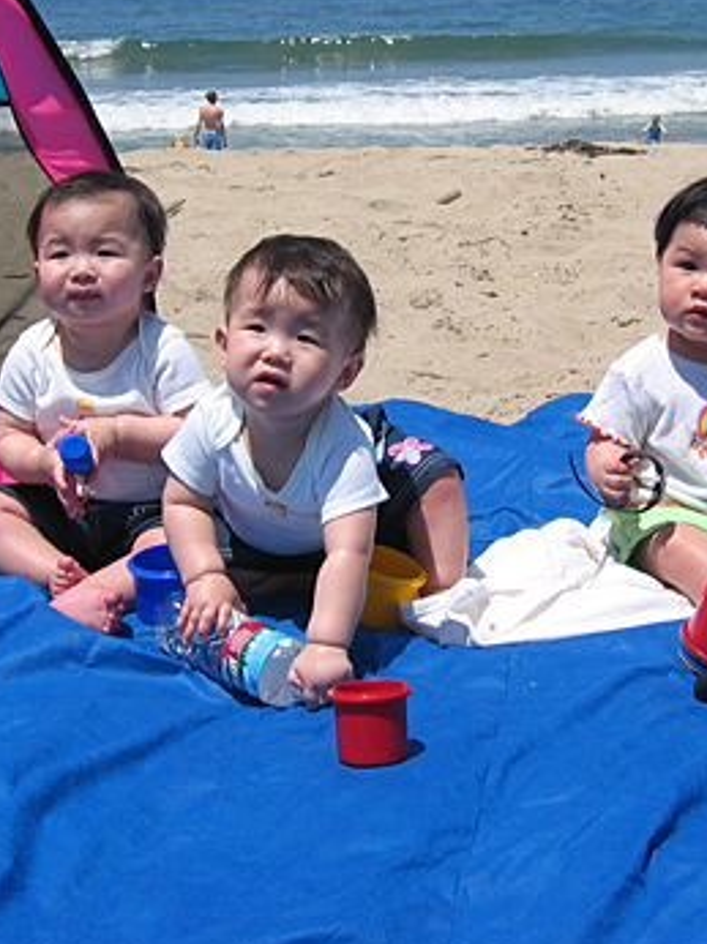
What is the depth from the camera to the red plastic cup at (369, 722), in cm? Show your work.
Opposite edges: (369, 679), (369, 766)
True span parallel to the image plane ≈ 17.6 cm
Apparent span = 766 - 679 = 87 px
Focal length ≈ 1200 px
Distance = focal length · true span / apparent span = 1200 · 17.6 / 87 = 242.8 cm
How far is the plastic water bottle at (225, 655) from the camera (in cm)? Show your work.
Opposite edges: (152, 630), (303, 695)
True span parallel to the image plane ≈ 37.4 cm
Apparent span = √((303 - 152)² + (695 - 630)²) = 164 px
Distance = focal length · true span / apparent span = 1200 · 37.4 / 164 = 273.7 cm
